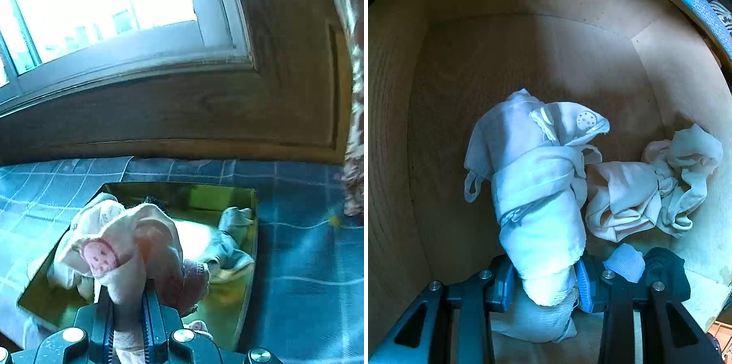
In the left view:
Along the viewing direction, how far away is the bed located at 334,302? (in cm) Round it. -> 27 centimetres
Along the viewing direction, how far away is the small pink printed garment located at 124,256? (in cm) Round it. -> 10 centimetres
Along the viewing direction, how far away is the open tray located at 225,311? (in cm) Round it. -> 28 centimetres
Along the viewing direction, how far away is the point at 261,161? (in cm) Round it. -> 52 centimetres
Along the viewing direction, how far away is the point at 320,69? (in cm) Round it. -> 37 centimetres
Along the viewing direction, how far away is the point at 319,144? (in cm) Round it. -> 45 centimetres
